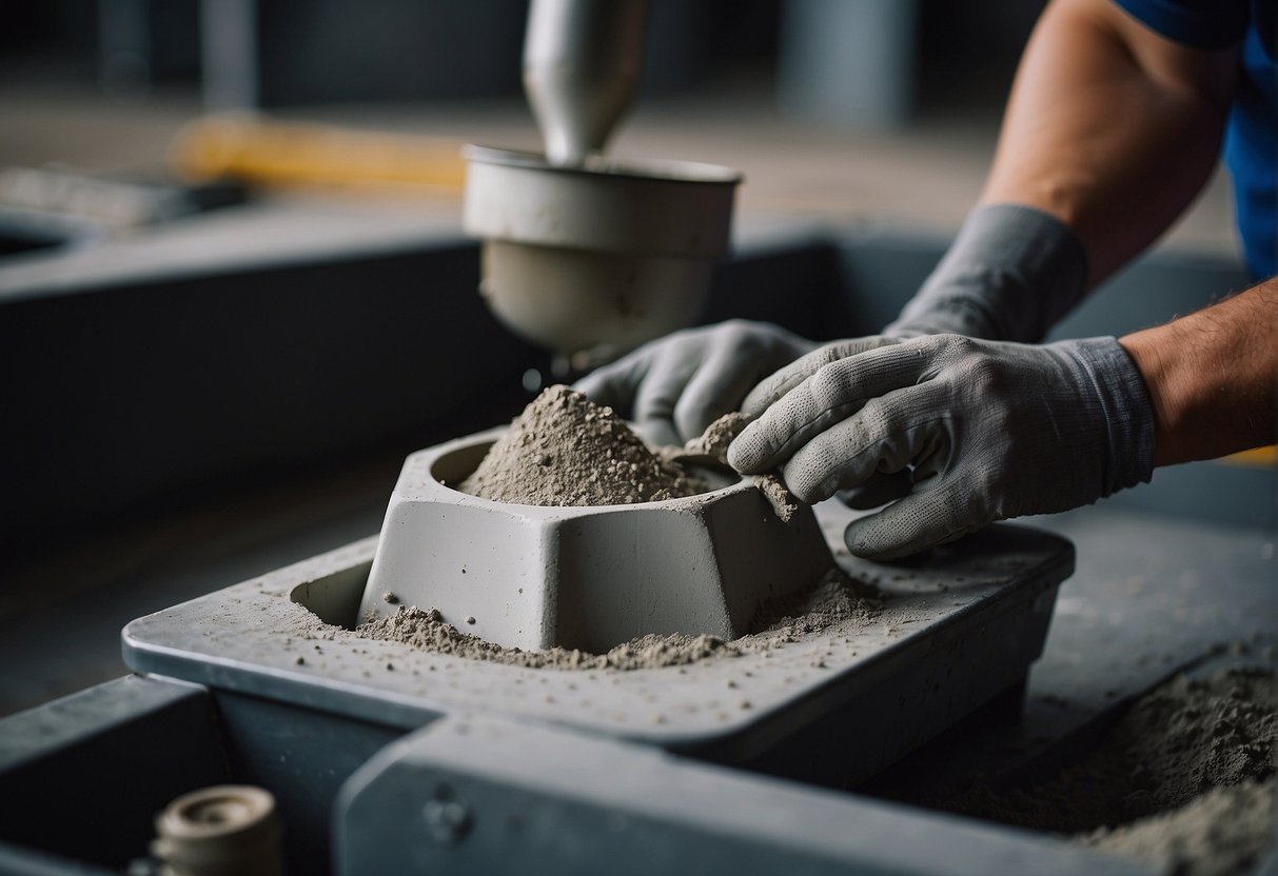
Ignore everything else; how wide is the funnel? Answer in meters. Just the number.
Answer: 0.153
Ignore everything else; how wide is the gray work glove at (955, 434)? Answer in meters. Just the number.
Answer: 0.095
Measure the gray plastic tray for me, longest side. Answer in meters. Just the number.
Answer: 0.385
real length of the hexagonal mold? Answer in meters. Just the number.
Answer: 0.202
